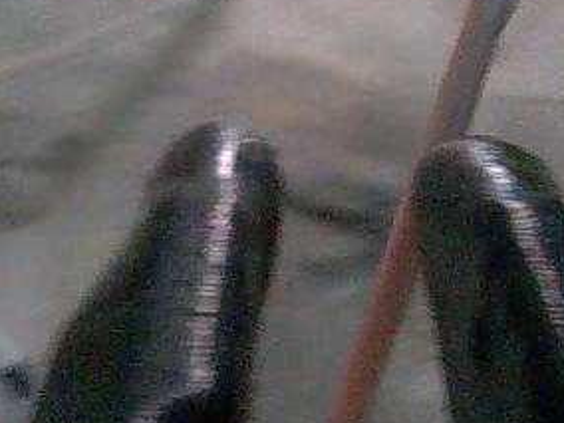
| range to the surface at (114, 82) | 87 centimeters |
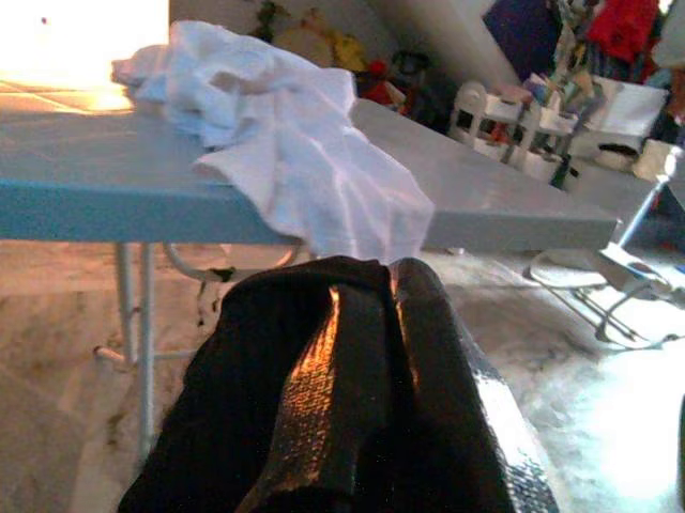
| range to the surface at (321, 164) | 30 centimeters |
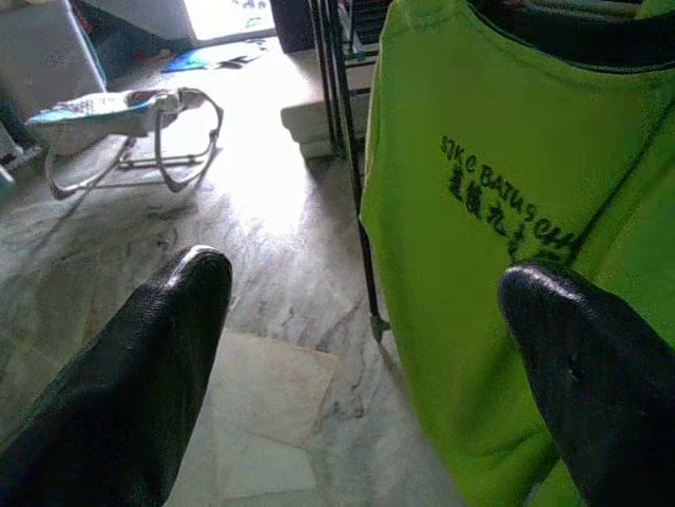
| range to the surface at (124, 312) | 7 centimeters |
